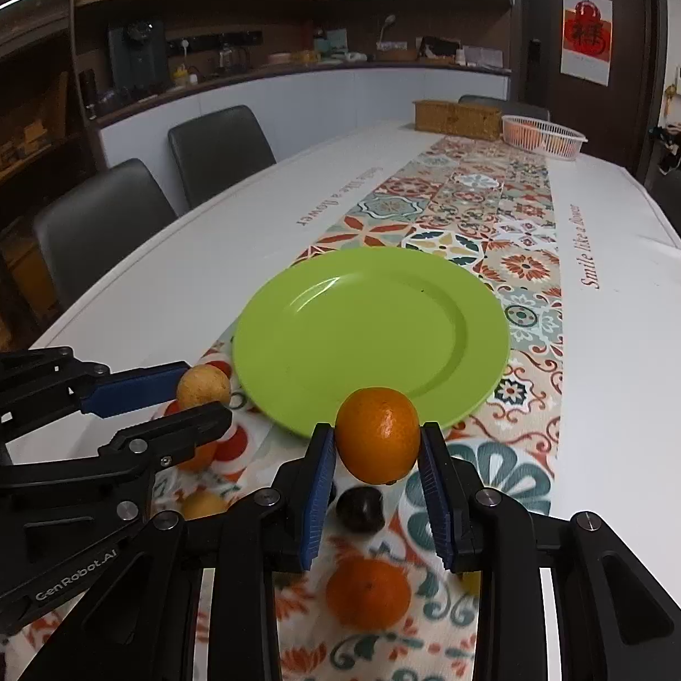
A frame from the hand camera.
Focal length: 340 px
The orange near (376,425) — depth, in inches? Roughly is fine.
4 in
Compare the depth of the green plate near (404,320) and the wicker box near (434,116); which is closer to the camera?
the green plate
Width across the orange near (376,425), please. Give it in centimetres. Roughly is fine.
3 cm
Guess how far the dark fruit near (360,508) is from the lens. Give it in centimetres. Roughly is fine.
17 cm
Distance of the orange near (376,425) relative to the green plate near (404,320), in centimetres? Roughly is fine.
19 cm
